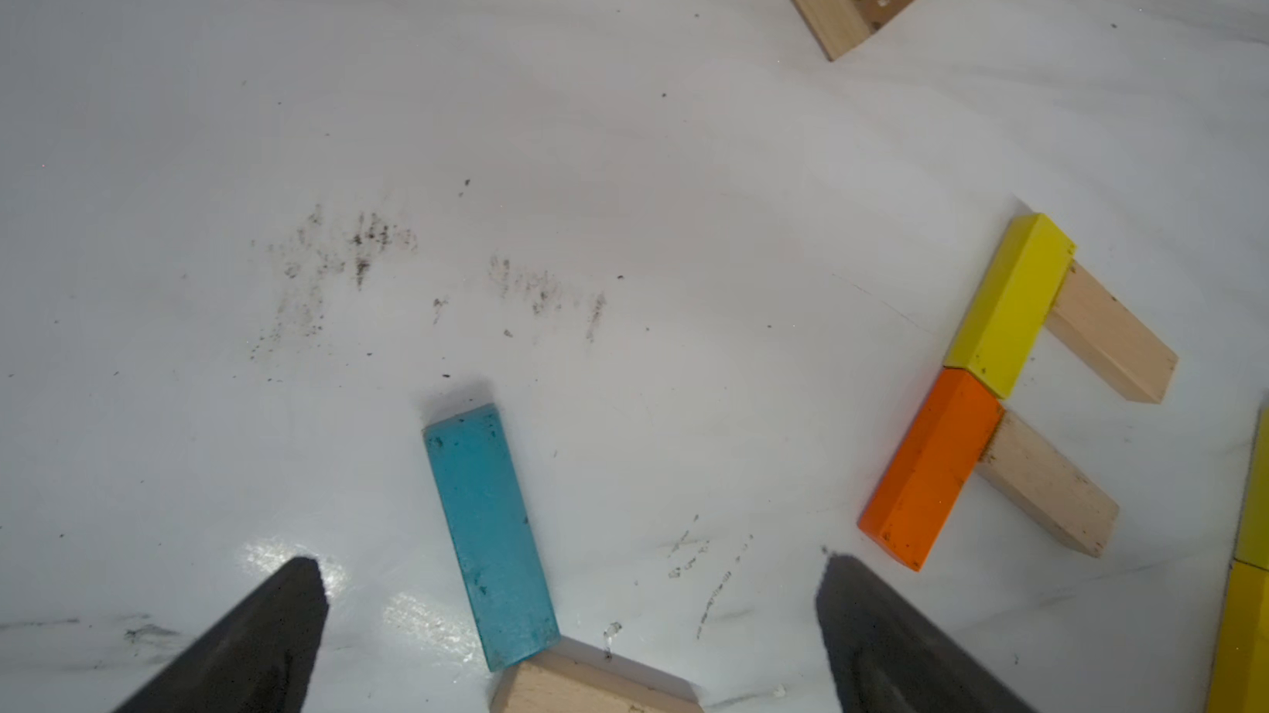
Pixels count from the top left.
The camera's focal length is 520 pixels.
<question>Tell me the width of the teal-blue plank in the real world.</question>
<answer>2.9 cm</answer>
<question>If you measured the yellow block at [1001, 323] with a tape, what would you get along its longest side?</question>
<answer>8.8 cm</answer>
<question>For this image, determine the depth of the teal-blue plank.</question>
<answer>19.9 cm</answer>
